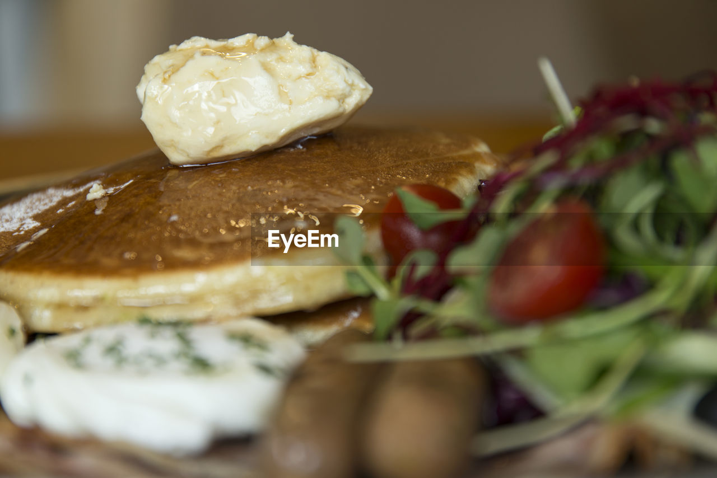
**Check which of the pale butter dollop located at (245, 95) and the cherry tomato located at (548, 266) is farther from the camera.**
pale butter dollop

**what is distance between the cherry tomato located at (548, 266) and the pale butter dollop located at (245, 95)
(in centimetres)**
10.4

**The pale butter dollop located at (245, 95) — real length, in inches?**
2.3

